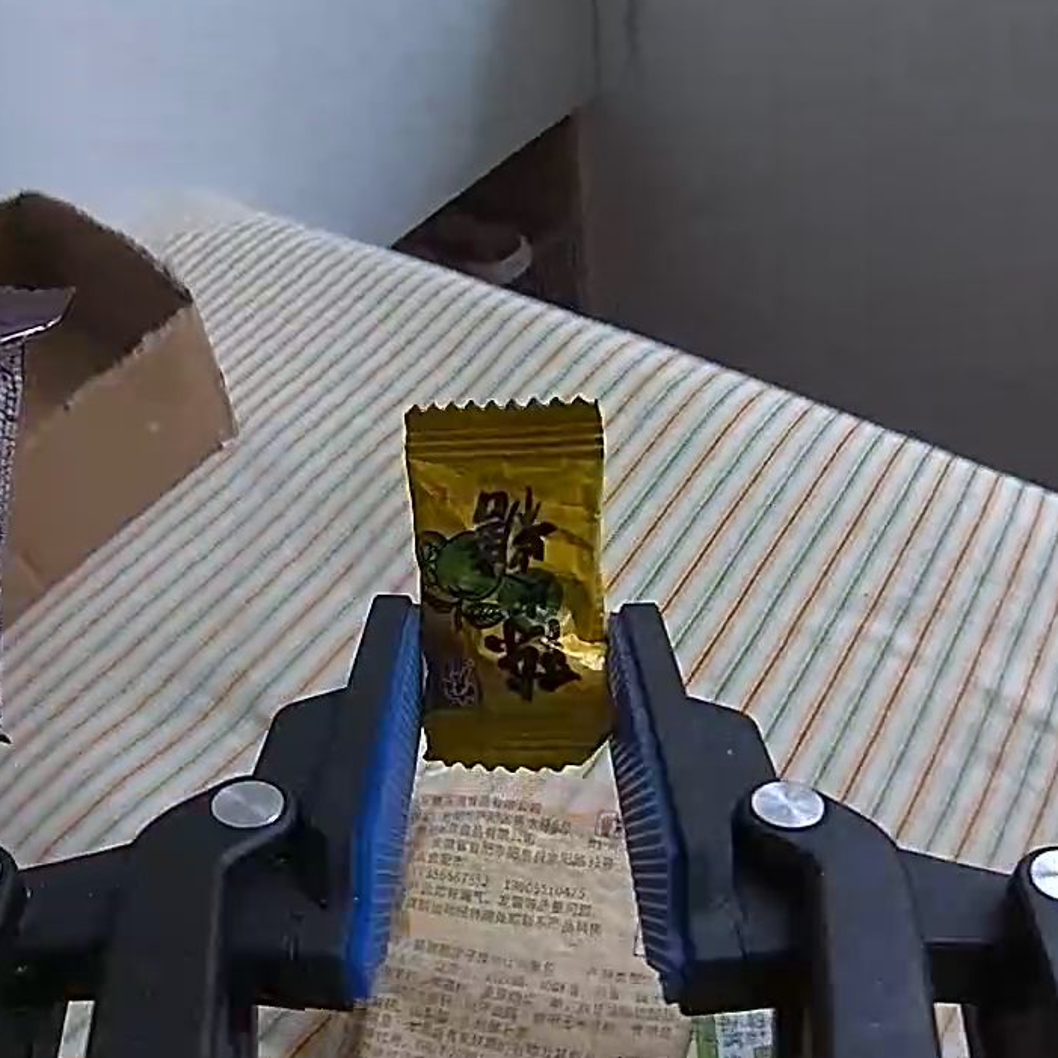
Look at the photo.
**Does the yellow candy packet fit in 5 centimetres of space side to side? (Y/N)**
Y

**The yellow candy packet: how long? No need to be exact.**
5 centimetres

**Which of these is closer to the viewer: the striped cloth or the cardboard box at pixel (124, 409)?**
the striped cloth

